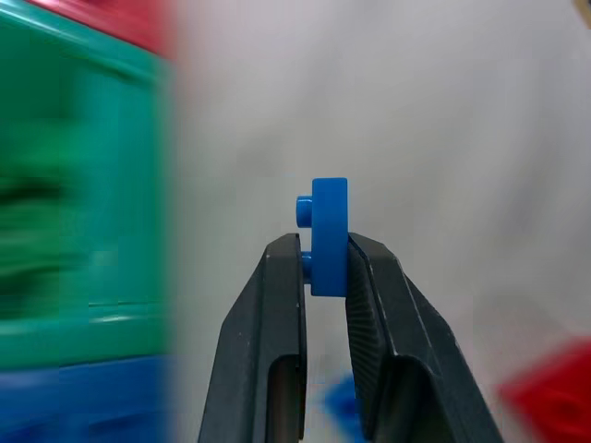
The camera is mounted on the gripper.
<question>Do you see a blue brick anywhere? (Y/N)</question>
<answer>Y.</answer>
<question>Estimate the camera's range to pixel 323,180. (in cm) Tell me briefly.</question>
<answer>Roughly 9.0 centimeters from the viewpoint.</answer>
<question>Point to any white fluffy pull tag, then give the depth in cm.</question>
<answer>I'd need a view that shows the white fluffy pull tag, and this one doesn't.</answer>
